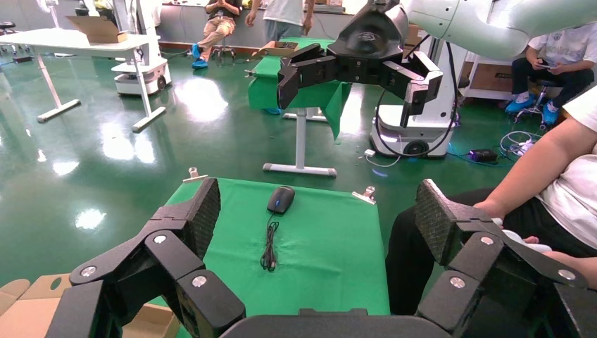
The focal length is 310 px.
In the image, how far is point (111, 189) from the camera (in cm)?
186.5

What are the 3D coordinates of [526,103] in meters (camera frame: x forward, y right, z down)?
(2.945, 2.203, -0.676)

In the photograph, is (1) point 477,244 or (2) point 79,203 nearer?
(1) point 477,244

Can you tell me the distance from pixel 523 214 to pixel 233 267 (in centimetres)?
67.4

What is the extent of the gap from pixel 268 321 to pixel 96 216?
1941 millimetres

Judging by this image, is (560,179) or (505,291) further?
(560,179)

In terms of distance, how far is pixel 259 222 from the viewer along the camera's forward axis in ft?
2.92

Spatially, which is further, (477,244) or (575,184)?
(575,184)

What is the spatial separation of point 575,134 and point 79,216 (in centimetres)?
206.4

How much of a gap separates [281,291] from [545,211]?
58.9 centimetres

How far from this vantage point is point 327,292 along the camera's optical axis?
2.307 feet

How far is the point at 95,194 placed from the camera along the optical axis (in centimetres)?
181.6

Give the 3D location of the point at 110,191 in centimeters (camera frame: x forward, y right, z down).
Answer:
(184.7, -114.8, 11.2)

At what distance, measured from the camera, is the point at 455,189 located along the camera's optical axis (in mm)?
1996

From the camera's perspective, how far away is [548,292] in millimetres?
88

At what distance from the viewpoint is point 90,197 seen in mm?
1789

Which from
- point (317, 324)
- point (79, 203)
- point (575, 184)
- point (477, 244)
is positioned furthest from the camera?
point (79, 203)

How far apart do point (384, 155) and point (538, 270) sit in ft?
7.59

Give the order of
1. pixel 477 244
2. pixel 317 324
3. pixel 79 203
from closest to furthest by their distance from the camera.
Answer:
pixel 317 324, pixel 477 244, pixel 79 203

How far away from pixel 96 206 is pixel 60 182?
40.1cm

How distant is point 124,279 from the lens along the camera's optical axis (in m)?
0.09

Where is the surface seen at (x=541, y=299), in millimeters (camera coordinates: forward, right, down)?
(92, 74, 39)

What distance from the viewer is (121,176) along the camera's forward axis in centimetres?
198.0
